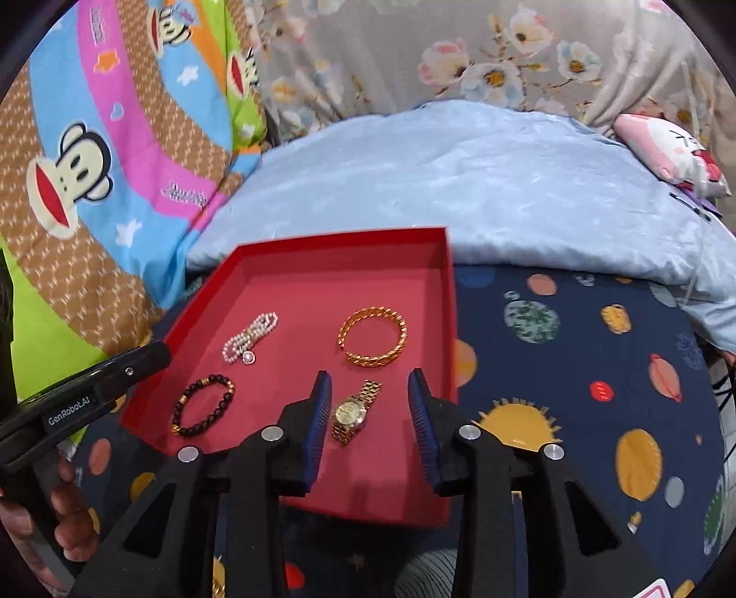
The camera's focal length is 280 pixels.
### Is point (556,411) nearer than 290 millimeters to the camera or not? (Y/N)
Y.

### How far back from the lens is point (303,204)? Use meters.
Estimated at 0.392 meters.

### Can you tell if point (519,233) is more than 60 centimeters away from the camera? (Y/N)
N.

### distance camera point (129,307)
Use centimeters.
Its depth is about 30.0 centimeters.

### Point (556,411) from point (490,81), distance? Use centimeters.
Roughly 99.4 centimeters.

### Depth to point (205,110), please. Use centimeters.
Point (205,110) sits about 48.4 centimeters away.

